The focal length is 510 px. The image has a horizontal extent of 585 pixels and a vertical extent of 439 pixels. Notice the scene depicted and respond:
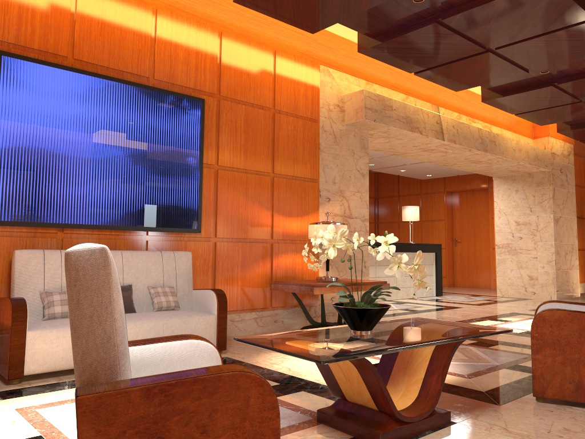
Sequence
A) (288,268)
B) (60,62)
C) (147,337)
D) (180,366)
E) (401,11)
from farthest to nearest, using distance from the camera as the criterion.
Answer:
(288,268) > (401,11) > (60,62) > (147,337) > (180,366)

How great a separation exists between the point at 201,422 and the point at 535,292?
11110mm

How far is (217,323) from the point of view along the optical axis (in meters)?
4.61

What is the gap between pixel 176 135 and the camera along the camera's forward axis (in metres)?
5.25

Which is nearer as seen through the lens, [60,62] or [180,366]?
[180,366]

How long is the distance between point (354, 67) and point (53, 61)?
4.18m

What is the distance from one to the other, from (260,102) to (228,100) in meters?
0.45

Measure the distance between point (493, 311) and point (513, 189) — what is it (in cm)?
410

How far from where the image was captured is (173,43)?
17.6ft

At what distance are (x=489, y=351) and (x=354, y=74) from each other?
13.8 feet

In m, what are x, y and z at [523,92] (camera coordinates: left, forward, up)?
(-3.36, 7.37, 1.55)

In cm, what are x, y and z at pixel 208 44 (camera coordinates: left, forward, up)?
(93, 565, 172)

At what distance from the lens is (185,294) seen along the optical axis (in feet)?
16.0

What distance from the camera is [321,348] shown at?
7.88 ft

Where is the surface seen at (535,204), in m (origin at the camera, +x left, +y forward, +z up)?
(-5.32, 11.11, -0.11)

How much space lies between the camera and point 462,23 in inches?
204

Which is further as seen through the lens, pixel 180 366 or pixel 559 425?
pixel 559 425

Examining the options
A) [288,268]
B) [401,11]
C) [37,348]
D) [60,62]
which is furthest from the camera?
[288,268]

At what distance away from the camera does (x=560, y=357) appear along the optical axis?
10.5ft

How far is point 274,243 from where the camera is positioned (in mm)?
6102

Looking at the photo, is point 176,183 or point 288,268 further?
point 288,268

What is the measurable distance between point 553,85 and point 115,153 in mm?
5944

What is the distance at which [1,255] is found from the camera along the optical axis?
4.15 m
